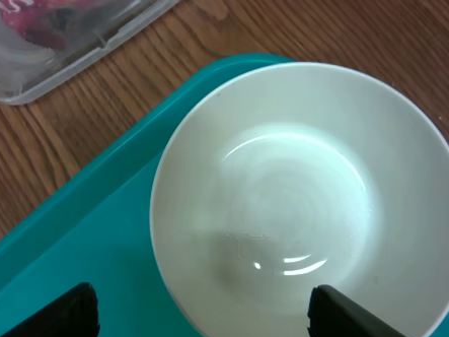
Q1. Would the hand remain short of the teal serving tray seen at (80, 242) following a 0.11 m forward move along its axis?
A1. No

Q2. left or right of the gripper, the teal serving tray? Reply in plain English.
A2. Left, as far as I can tell.

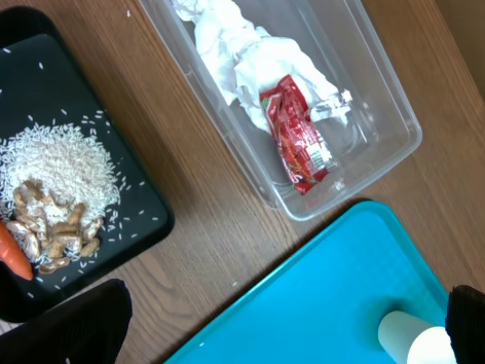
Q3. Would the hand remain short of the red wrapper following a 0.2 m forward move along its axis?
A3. Yes

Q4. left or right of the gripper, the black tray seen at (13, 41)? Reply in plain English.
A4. Left, as far as I can tell.

